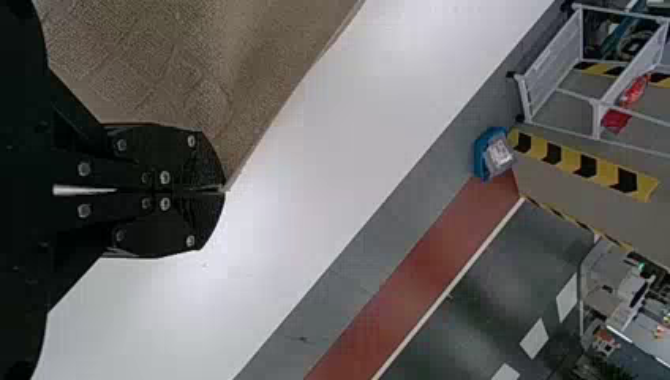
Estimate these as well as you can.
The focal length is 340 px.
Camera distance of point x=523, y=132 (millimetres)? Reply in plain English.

In camera coordinates, point x=523, y=132 has a depth of 2169 millimetres.

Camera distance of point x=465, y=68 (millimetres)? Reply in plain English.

In camera coordinates, point x=465, y=68 has a depth of 455 millimetres.

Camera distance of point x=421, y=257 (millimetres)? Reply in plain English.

In camera coordinates, point x=421, y=257 has a depth of 2308 millimetres.

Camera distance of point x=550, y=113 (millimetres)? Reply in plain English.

In camera coordinates, point x=550, y=113 has a depth of 2126 millimetres.

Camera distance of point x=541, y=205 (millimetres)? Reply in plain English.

In camera coordinates, point x=541, y=205 has a depth of 2661 millimetres.

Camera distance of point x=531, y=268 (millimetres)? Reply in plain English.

In camera coordinates, point x=531, y=268 has a depth of 4015 millimetres.

